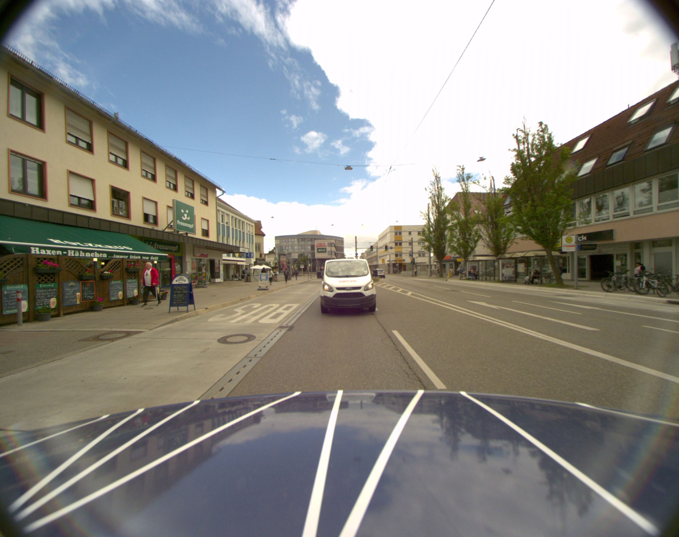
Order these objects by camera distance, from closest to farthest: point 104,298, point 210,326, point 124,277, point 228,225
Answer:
1. point 210,326
2. point 104,298
3. point 124,277
4. point 228,225

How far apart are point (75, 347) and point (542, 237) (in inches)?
946

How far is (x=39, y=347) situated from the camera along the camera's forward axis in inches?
203

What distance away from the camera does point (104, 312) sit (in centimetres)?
875

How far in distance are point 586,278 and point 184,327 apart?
101ft

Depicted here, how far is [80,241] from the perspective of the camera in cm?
910

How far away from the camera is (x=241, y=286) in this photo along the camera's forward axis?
815 inches

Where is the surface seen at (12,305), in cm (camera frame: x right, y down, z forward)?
(-861, 91, 626)

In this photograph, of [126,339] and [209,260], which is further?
[209,260]

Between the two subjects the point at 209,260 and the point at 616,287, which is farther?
the point at 209,260

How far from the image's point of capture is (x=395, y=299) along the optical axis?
1223cm

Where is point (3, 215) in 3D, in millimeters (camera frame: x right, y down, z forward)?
(-10763, -1755, 7605)

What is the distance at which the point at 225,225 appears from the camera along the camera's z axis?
103ft

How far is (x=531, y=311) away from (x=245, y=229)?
123 feet

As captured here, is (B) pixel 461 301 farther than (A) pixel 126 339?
Yes

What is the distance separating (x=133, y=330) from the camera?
6.36 m

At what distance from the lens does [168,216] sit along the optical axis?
1769 cm

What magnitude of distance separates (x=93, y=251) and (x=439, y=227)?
124ft

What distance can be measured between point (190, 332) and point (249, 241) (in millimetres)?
34969

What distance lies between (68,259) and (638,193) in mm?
31254

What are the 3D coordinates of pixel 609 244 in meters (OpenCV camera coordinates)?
(22.15, -2.18, 19.68)

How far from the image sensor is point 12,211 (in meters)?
7.81

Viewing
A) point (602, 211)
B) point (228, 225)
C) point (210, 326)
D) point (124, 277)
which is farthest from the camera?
point (228, 225)
